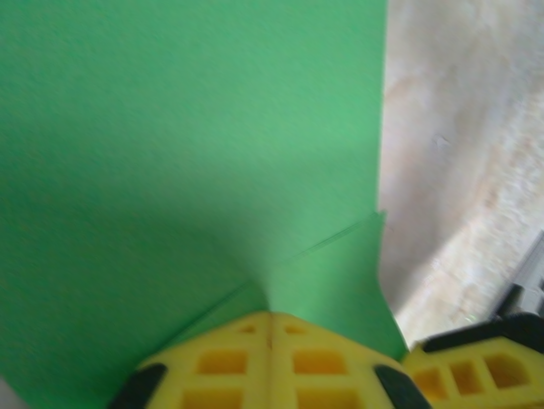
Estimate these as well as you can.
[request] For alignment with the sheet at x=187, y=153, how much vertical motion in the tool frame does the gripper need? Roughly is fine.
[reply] Up 53 mm
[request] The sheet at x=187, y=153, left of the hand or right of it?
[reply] Left
